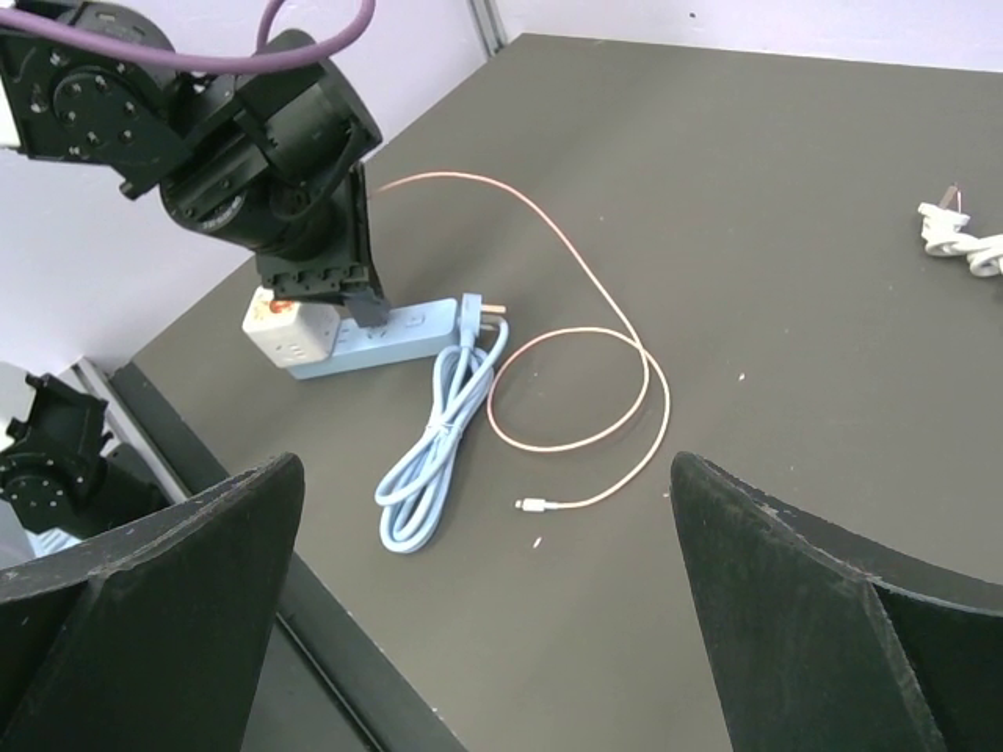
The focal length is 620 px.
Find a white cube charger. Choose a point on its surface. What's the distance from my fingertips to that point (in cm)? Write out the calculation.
Where the fingertips would meet: pixel (486, 464), depth: about 14.9 cm
White cube charger: pixel (293, 332), depth: about 51.4 cm
Forward = object depth - fingertip depth = 51.4 - 14.9 = 36.5 cm
Right of the fingertips: about -17.0 cm
Down from the fingertips: about -6.1 cm
Straight-line distance = sqrt(forward^2 + right^2 + down^2) = sqrt(36.5^2 + (-17.0)^2 + (-6.1)^2) = 40.7 cm
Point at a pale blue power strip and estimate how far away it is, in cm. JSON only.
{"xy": [419, 329], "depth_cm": 53.2}
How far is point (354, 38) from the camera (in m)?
0.320
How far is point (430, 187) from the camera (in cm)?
72.1
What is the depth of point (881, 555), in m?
0.086
